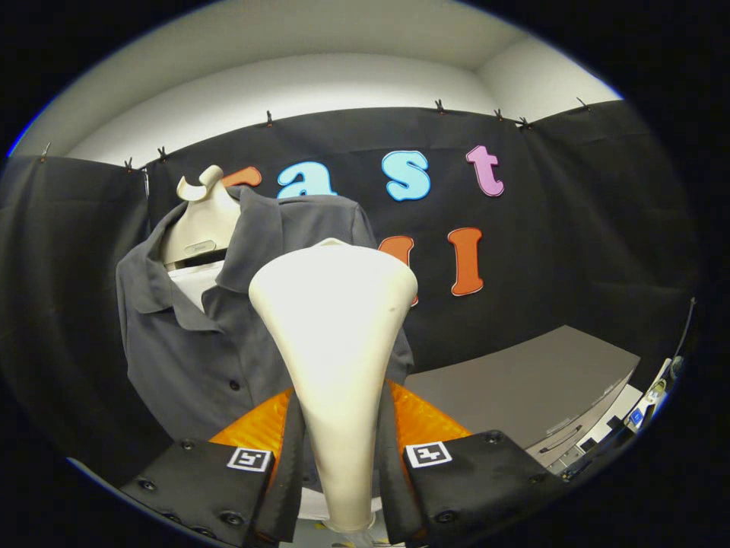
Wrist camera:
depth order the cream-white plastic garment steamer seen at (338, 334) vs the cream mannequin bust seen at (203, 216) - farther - the cream mannequin bust
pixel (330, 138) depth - 0.86 m
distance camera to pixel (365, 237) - 0.29 m
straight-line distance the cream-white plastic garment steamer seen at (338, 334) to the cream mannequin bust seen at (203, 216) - 0.24 m
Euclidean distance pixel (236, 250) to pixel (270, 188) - 0.76 m
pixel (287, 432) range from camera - 0.08 m
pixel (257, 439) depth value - 0.07 m
